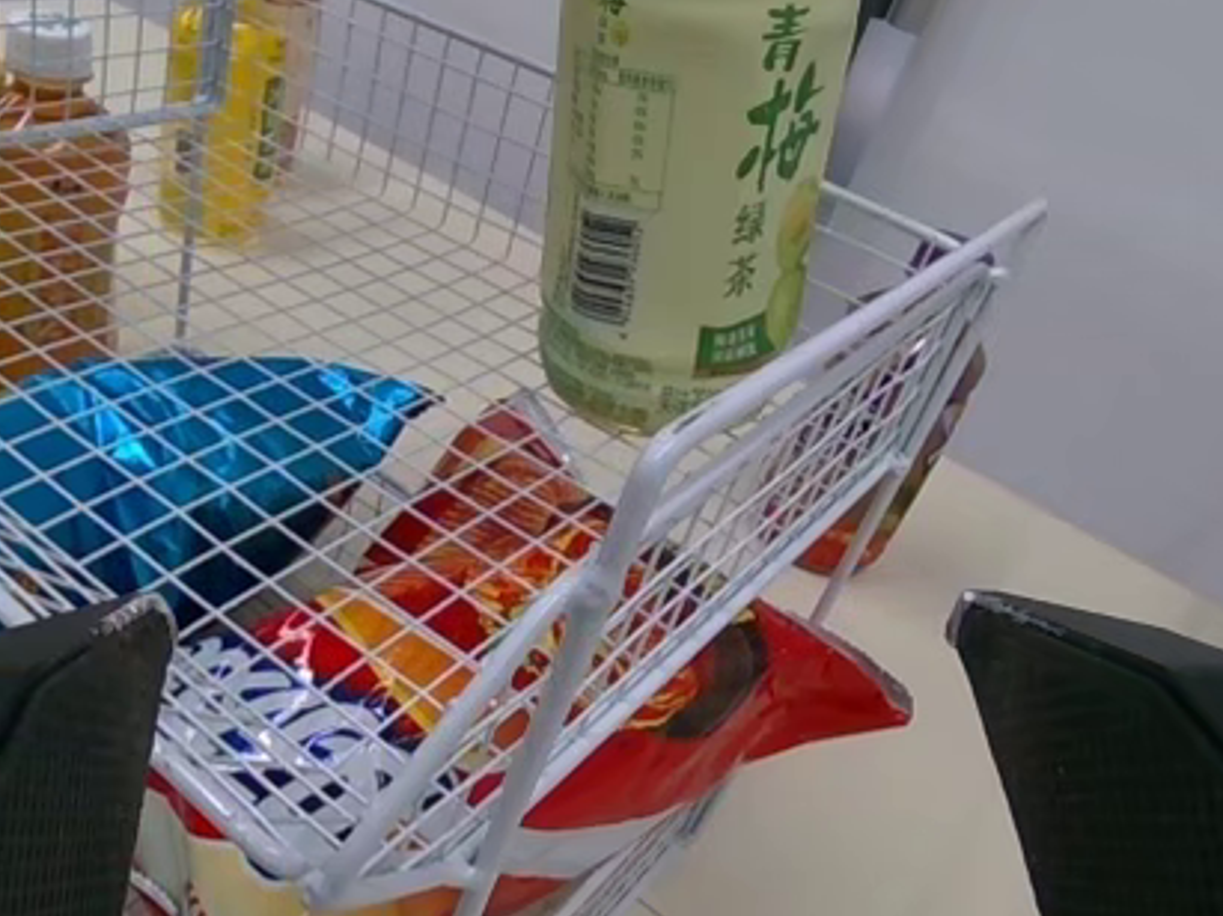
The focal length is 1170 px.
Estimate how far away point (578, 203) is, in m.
0.23
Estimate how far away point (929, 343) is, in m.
0.24
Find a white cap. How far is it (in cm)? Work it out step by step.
Position in the image: (49, 43)
Edge pixels: (4, 46), (90, 46)
Size in the image = 90 − 4 = 86 px
Real size ≈ 2.8 cm
Depth = focal length × real size / size in the image = 1170 × 2.8 / 86 = 38.1 cm
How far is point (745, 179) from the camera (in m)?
0.22
